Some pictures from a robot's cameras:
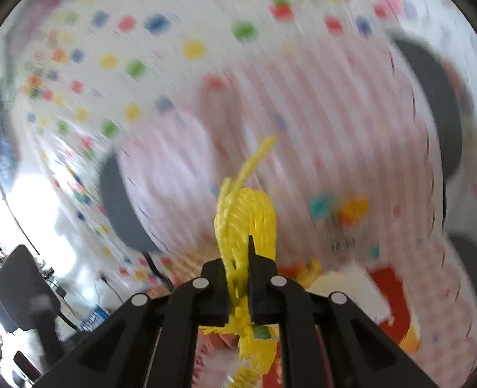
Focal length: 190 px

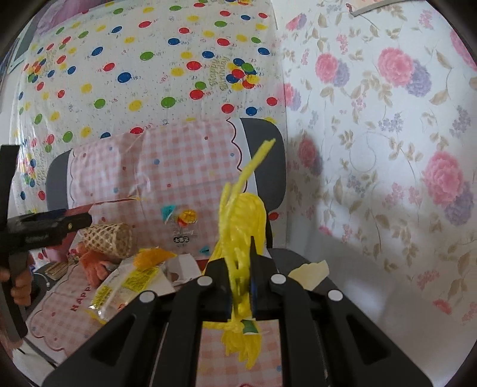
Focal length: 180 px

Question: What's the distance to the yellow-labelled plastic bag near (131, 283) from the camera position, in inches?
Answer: 10.5 in

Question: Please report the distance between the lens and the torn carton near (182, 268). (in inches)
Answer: 14.7 in

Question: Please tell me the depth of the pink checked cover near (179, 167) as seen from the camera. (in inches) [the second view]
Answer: 17.3 in

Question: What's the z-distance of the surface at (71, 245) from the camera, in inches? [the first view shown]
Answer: 38.7 in

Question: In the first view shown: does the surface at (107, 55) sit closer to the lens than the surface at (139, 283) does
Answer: yes

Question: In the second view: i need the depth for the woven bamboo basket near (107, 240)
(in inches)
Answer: 13.5 in

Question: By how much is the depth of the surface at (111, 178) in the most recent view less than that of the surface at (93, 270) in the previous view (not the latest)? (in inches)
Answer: 15.1 in

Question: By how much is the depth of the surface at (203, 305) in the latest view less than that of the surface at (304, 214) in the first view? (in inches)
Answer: 8.3 in

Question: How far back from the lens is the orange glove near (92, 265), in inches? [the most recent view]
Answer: 12.9 in

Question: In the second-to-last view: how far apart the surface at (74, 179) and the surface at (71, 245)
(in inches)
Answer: 35.0 in

